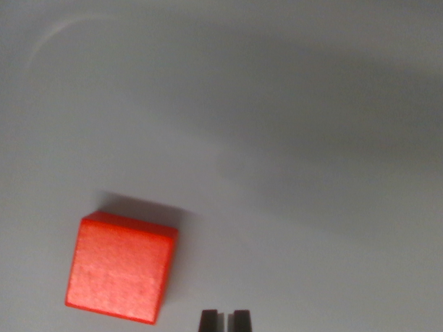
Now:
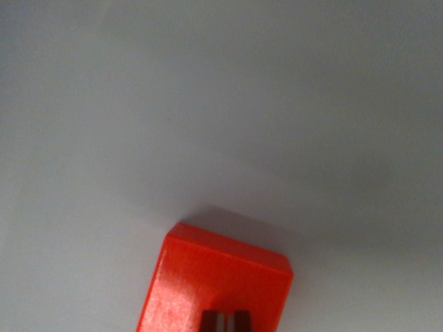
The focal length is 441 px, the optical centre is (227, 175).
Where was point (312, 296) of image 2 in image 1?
[198, 256]
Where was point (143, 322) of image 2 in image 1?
[71, 281]
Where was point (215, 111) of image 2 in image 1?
[117, 128]
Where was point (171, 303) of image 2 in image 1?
[89, 266]
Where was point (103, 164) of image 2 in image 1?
[38, 172]
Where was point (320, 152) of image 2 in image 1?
[195, 152]
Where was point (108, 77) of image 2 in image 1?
[37, 108]
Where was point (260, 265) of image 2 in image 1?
[149, 235]
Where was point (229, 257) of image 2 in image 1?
[127, 230]
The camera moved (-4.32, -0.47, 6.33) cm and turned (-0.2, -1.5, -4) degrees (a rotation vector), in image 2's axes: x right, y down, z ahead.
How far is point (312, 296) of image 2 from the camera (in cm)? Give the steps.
Match in image 1: (198, 256)
Lens distortion: small
Corrected for the turn = (198, 256) rotated by (0.2, 1.5, 4) degrees = (204, 252)
Disparity in x = 204 − 312 = -108 px
Pixels from centre = 204 − 227 = -23 px
Depth = (focal length × move right − pixels from centre × move ahead) ÷ disparity = (441 × (-4.32) − (-23) × 6.33) ÷ (-108) = (-1905.12 − (-145.59)) ÷ (-108) = -1759.53 ÷ (-108) = 16.3 cm
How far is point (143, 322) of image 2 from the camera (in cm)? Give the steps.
Match in image 1: (71, 281)
Lens distortion: small
Corrected for the turn = (71, 281) rotated by (0.2, 1.5, 4) degrees = (77, 268)
Disparity in x = 77 − 143 = -66 px
Pixels from centre = 77 − 227 = -150 px
Depth = (focal length × move right − pixels from centre × move ahead) ÷ disparity = (441 × (-4.32) − (-150) × 6.33) ÷ (-66) = (-1905.12 − (-949.5)) ÷ (-66) = -955.62 ÷ (-66) = 14.5 cm
